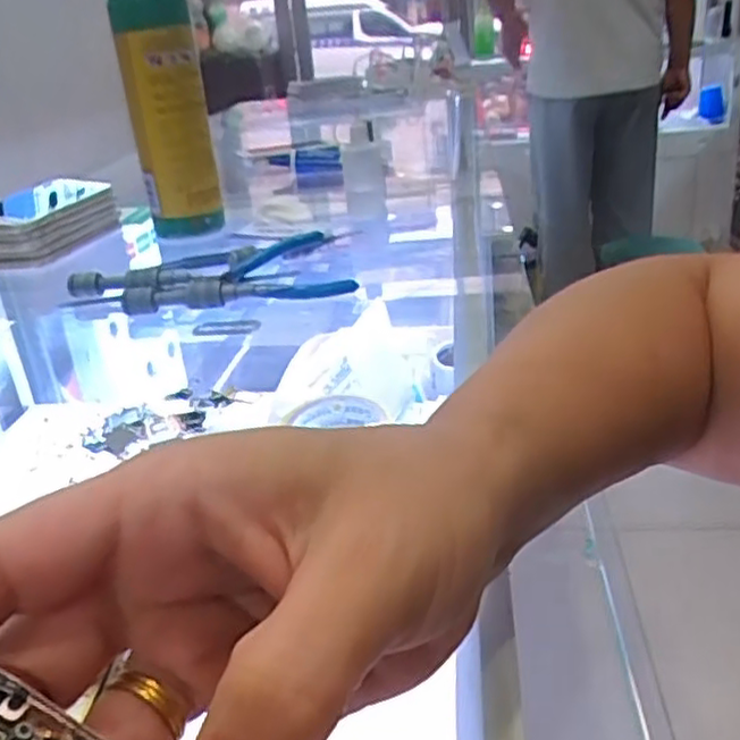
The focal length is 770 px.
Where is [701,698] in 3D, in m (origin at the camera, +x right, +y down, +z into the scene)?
(0.521, 0.516, 1.208)

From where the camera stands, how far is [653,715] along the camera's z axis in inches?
47.09

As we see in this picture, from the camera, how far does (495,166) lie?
281.4 cm

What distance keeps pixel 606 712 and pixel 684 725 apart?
0.454 ft

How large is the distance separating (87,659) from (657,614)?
1.23 meters

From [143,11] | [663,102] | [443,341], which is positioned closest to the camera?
[143,11]

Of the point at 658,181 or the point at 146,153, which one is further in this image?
the point at 658,181

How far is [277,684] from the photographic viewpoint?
0.12 m

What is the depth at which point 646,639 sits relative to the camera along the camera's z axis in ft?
4.03

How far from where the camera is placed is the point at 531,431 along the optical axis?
0.663ft

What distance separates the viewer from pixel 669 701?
1216 millimetres

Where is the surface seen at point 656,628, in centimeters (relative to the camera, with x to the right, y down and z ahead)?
(45.6, 41.1, 122.5)

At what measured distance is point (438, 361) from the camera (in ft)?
2.66

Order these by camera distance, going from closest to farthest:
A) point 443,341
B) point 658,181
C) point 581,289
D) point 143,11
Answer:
point 581,289 < point 143,11 < point 443,341 < point 658,181

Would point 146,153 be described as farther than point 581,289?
Yes

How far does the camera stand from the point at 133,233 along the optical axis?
0.76 m

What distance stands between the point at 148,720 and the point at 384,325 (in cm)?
65.2

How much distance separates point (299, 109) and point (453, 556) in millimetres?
1847

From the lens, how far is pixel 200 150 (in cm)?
64.5

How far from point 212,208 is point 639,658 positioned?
99.3 centimetres

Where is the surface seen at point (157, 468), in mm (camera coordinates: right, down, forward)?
(-40, 19, 145)

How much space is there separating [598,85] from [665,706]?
1.48 meters

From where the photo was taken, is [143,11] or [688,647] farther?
[688,647]
